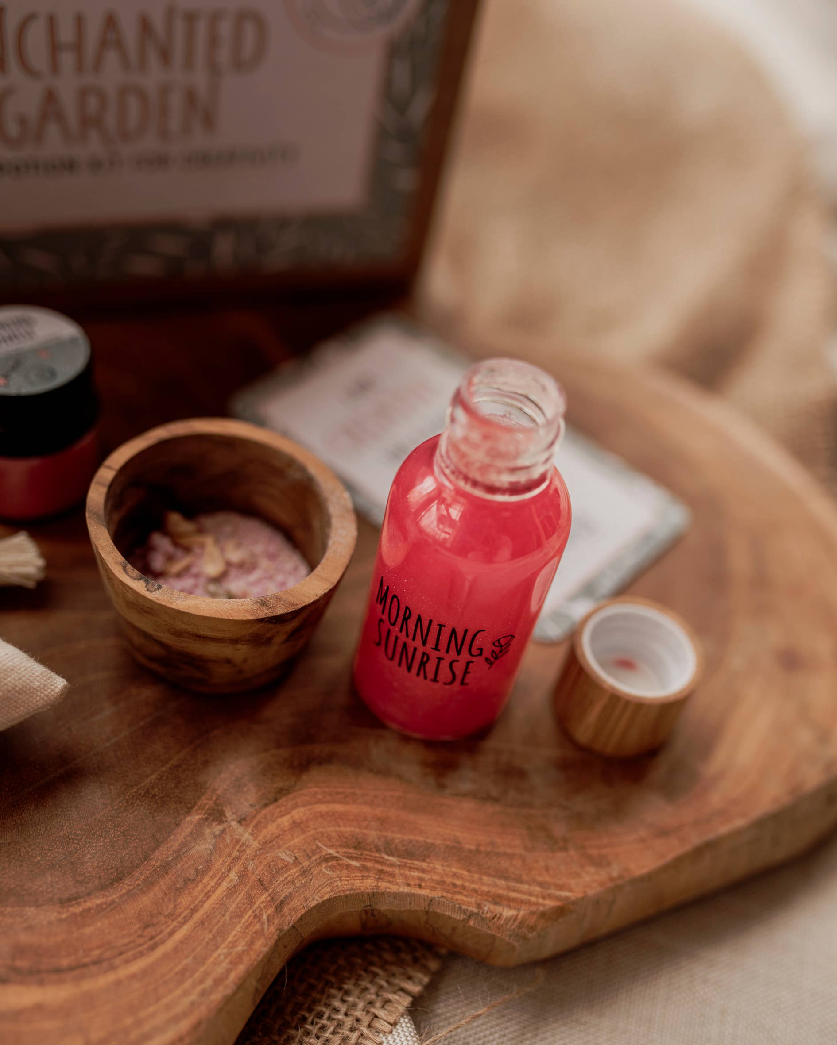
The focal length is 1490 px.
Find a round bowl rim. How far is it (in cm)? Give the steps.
Location: (227, 605)
Edges: (87, 501), (353, 547)
Apparent span = √((353 − 87)² + (547 − 501)²) = 270 px
Real span ≈ 5.9 cm
Distance from the camera = focal length × real span ÷ apparent span = 1490 × 5.9 ÷ 270 = 32.6 cm
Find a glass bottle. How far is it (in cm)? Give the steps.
Location: (466, 557)
Edges: (416, 736), (523, 363)
Apparent span = √((523 − 416)² + (736 − 363)²) = 388 px
Real span ≈ 8.3 cm
Distance from the camera = focal length × real span ÷ apparent span = 1490 × 8.3 ÷ 388 = 31.9 cm
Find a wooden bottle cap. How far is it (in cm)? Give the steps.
Location: (628, 676)
Edges: (590, 749), (661, 607)
Apparent span = √((661 − 590)² + (749 − 607)²) = 159 px
Real span ≈ 3.9 cm
Distance from the camera = focal length × real span ÷ apparent span = 1490 × 3.9 ÷ 159 = 36.5 cm
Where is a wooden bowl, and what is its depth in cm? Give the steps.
Location: (217, 487)
Edges: (202, 418), (235, 690)
Apparent span = √((235 − 202)² + (690 − 418)²) = 274 px
Real span ≈ 6.3 cm
Distance from the camera = focal length × real span ÷ apparent span = 1490 × 6.3 ÷ 274 = 34.3 cm
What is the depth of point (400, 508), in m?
0.320
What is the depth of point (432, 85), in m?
0.428
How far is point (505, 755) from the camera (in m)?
0.360
